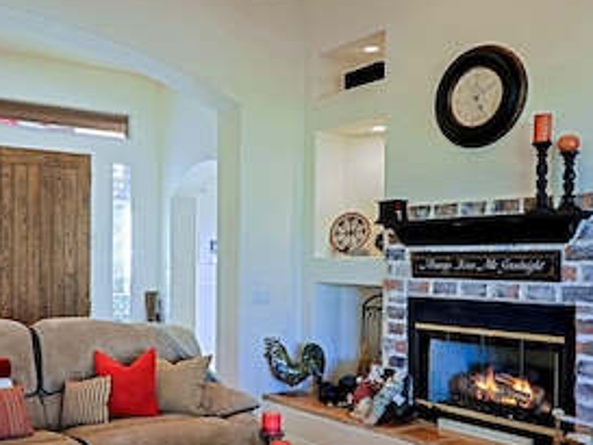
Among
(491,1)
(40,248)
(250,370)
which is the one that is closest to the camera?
(491,1)

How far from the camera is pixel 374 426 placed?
4.24 meters

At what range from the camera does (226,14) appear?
5004mm

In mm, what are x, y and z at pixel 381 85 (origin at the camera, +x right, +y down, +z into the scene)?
(570, -964, 4835)

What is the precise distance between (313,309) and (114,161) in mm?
3360

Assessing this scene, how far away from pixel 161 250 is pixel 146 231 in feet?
0.97

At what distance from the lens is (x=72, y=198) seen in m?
7.03

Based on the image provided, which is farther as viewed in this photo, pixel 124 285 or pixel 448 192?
pixel 124 285

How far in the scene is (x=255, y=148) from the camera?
5149mm

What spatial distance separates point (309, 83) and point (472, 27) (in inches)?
58.6

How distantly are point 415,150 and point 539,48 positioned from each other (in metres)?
0.96

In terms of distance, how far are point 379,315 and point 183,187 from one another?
316 cm

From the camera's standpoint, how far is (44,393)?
330 cm

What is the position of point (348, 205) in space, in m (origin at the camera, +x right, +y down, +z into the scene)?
(0.40, -0.14, 5.52)

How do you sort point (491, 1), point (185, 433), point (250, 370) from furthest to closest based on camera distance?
point (250, 370), point (491, 1), point (185, 433)

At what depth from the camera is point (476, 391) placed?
13.7ft

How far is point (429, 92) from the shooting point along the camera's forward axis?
4495 millimetres

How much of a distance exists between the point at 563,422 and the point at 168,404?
6.87ft

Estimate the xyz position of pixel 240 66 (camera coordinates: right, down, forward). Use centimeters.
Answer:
(-46, -119, 506)

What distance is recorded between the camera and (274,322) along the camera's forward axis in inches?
206

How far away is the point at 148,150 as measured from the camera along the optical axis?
7629 millimetres

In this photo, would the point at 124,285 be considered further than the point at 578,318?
Yes

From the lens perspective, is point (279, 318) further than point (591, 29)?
Yes
